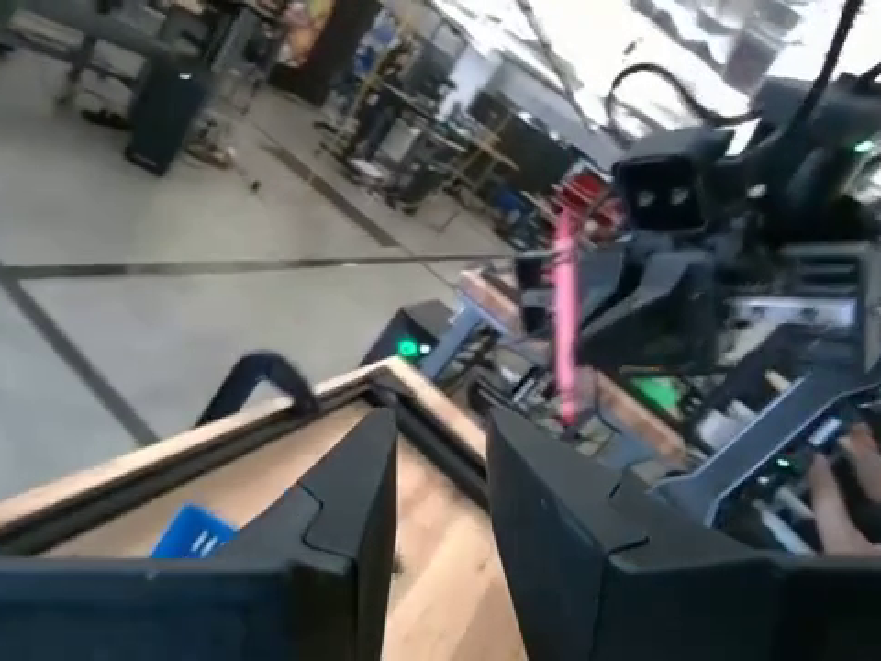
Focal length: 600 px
from the fingertips, is the crayon at (562, 314) under 0.4 metres away
Answer: Yep
